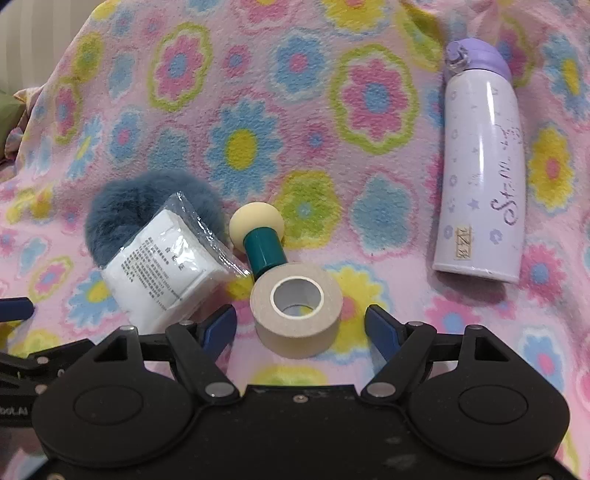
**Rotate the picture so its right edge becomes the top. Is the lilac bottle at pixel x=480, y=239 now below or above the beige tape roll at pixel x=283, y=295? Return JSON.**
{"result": "above"}

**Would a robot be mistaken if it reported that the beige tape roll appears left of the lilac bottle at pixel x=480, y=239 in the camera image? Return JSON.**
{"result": "no"}

